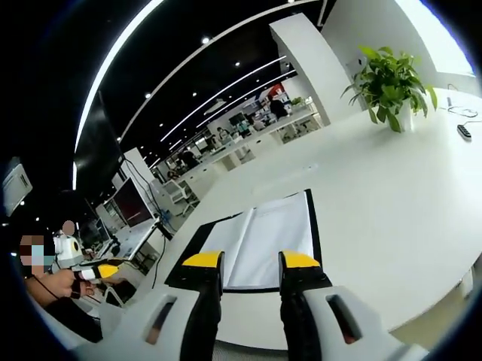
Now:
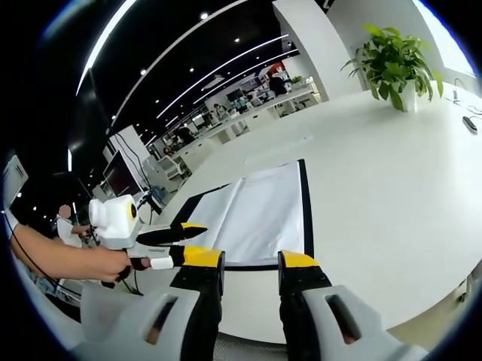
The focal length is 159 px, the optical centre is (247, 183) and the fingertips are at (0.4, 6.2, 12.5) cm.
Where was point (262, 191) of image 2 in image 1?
[274, 221]
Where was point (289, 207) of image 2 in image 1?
[300, 236]
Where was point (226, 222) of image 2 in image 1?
[242, 251]
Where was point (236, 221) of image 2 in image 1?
[251, 250]
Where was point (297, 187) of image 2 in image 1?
[306, 216]
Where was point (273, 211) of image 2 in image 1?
[285, 240]
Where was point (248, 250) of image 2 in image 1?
[265, 275]
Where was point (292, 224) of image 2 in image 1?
[303, 250]
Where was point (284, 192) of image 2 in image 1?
[294, 222]
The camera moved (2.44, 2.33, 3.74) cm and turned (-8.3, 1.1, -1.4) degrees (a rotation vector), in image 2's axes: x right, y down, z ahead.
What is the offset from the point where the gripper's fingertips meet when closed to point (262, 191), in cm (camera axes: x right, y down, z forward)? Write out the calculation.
Match in image 1: (274, 221)
Lens distortion: small
Corrected for the turn = (274, 221) rotated by (8.3, -1.1, 1.4) degrees = (270, 198)
Shift in x = 270 - 262 = 8 px, too small to triangulate
Depth by eye ≈ 39.0 cm
Right of the camera = (x - centre x) × depth / focal length = (262 - 247) × 39.0 / 159 = 3.7 cm
Down from the camera = (y - centre y) × depth / focal length = (191 - 183) × 39.0 / 159 = 2.0 cm
Offset = (right, down, depth) - fingertips = (3.7, 2.0, 39.0) - (0.4, 6.2, 12.5) = (3.3, -4.2, 26.5) cm
Between the fingers? no
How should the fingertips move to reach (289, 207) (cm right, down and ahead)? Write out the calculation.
Match in image 1: (300, 236)
Lens distortion: small
Corrected for the turn = (300, 236) rotated by (8.3, -1.1, 1.4) degrees = (294, 212)
Shift in x = 294 - 289 = 5 px, too small to triangulate
Depth by eye ≈ 29.5 cm
Right of the camera ≈ 8.0 cm
Down from the camera ≈ 4.6 cm
Offset = (right, down, depth) - fingertips = (8.0, 4.6, 29.5) - (0.4, 6.2, 12.5) = (7.6, -1.6, 17.0) cm
Between the fingers? no
